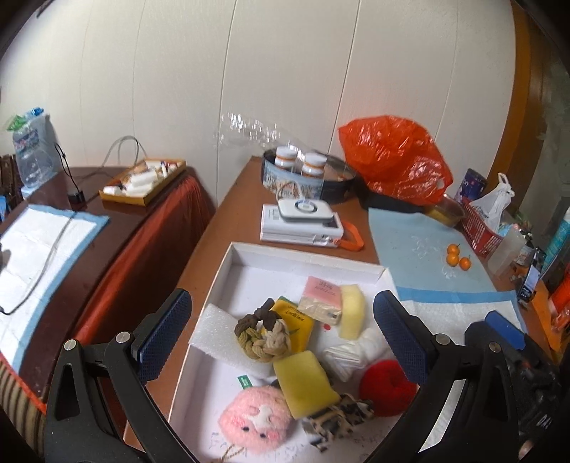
Between the pale yellow sponge at (351,310) and the orange bag at (395,157), the nearer to the camera turns out to be the pale yellow sponge.
A straight line from the red ball at (387,386) to the spot at (328,415) would be seven centimetres long.
Judging by eye, the red ball at (387,386) is sixteen centimetres from the camera.
Depth comparison of the brown braided knot at (262,337) and the pink plush at (255,419): the farther is the brown braided knot.
